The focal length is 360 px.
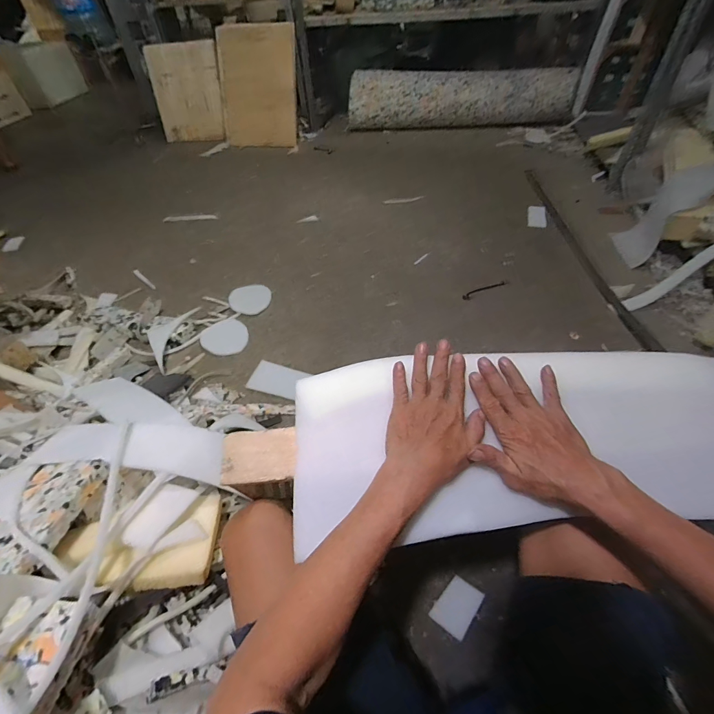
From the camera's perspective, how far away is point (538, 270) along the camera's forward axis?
4.635 ft

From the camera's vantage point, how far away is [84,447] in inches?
28.31

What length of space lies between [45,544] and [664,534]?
0.795m

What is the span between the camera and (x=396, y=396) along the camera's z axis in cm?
43.9

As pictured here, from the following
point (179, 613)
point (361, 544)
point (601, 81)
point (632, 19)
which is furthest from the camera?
point (601, 81)

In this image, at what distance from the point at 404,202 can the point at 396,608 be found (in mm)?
1460

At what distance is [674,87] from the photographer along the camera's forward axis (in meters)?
1.369

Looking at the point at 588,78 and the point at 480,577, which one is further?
the point at 588,78

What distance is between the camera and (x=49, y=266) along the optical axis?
1591mm

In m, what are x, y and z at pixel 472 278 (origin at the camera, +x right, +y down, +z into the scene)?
(0.500, -0.341, 1.570)

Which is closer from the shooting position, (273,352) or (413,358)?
(413,358)

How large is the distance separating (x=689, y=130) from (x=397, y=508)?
71.53 inches

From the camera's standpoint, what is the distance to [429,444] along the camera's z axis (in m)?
0.385

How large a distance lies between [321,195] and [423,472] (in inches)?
72.91

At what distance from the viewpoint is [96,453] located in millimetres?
700

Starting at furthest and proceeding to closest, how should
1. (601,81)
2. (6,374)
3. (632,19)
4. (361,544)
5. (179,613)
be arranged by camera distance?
(601,81) → (632,19) → (6,374) → (179,613) → (361,544)

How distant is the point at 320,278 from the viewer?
1424 mm

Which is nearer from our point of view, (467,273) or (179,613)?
(179,613)

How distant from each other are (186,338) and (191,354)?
2.71 inches

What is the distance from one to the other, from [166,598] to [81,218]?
2.120m

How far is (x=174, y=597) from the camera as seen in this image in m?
0.668

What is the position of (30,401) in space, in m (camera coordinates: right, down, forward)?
(-0.874, 0.120, 0.971)

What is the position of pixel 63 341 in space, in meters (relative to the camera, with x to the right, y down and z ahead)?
(-1.011, -0.054, 1.245)
